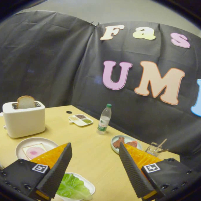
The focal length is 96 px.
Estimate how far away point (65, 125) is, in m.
0.617
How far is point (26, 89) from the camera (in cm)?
73.6
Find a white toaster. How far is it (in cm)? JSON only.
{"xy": [24, 119], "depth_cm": 33.1}
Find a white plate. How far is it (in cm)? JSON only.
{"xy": [22, 144], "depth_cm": 27.9}
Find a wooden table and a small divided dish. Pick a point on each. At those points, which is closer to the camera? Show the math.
Wooden table: pixel (90, 156), depth ≈ 39.5 cm
Small divided dish: pixel (80, 119), depth ≈ 72.0 cm
Compare the depths: 39.5 < 72.0
Closer: wooden table
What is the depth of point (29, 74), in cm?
70.2
